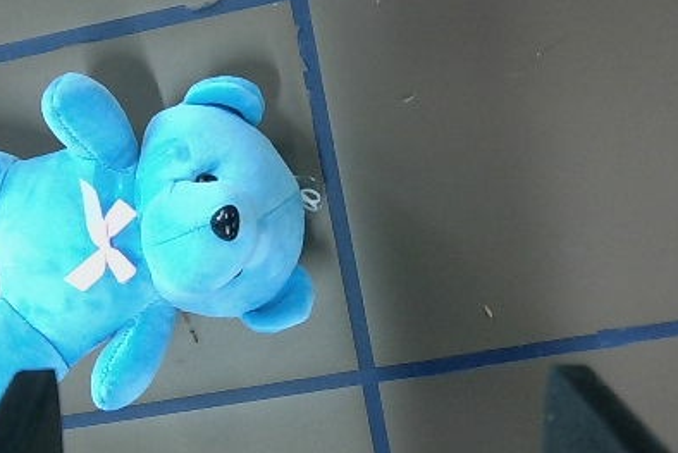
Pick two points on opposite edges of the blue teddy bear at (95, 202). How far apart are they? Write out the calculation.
Actual size ≈ 15.3 cm
Edge pixels: (44, 94), (165, 350)
Size in the image = sqrt((165 - 44)^2 + (350 - 94)^2) = 283 px
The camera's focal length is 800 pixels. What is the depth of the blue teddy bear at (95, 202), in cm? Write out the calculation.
Depth = focal length * actual size / size in the image = 800 * 15.3 / 283 = 43.3 cm
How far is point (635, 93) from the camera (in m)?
0.440
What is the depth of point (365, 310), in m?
0.471
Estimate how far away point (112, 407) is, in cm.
42.0
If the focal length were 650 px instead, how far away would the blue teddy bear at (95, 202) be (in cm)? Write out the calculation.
Depth = focal length * actual size / size in the image = 650 * 15.3 / 283 = 35.1 cm
